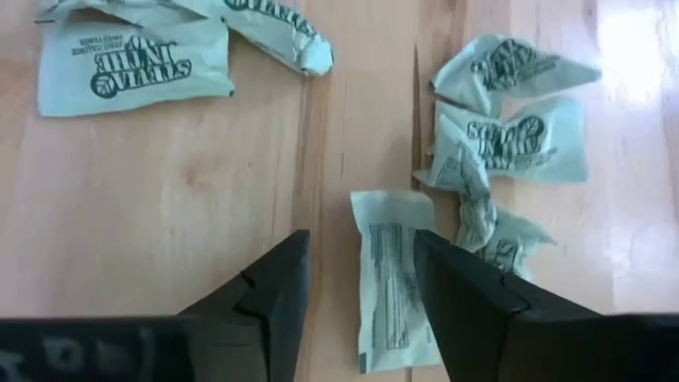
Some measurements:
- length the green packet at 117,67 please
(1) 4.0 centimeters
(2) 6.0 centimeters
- (2)
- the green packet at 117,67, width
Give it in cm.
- 2.7 centimeters.
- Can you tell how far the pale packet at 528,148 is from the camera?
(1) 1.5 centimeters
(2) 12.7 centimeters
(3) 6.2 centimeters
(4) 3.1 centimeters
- (2)
